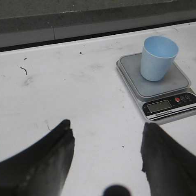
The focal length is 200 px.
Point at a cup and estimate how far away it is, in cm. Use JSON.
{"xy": [157, 58], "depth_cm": 40.3}
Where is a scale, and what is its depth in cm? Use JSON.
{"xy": [161, 87], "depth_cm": 46.2}
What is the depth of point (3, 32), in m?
0.511
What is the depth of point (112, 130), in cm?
41.9
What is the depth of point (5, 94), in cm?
45.5
